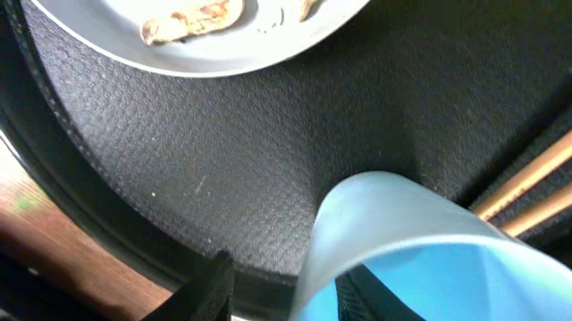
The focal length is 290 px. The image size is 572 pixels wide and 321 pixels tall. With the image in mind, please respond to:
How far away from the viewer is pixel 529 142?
0.13 meters

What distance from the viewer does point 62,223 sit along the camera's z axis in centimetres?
17.7

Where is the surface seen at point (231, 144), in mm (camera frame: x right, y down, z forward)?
(-26, -8, 149)

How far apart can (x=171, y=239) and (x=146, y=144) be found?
5.6 centimetres

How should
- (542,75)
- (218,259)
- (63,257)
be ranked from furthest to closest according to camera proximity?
(63,257) > (542,75) > (218,259)

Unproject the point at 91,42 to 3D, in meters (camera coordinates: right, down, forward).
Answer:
(-0.082, -0.050, 0.122)

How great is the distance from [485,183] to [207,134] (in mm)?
141

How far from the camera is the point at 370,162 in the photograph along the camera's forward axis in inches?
5.69

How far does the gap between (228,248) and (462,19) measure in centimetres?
16.1

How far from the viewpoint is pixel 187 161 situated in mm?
154

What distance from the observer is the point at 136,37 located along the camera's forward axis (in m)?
0.13

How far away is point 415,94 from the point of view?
13.4cm

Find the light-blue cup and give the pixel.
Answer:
(403, 233)

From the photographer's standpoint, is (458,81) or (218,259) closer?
(218,259)

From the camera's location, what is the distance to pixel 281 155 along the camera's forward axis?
14.8 cm

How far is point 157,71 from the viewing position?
0.12m

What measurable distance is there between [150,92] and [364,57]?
0.11 meters

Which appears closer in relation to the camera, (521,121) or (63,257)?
(521,121)
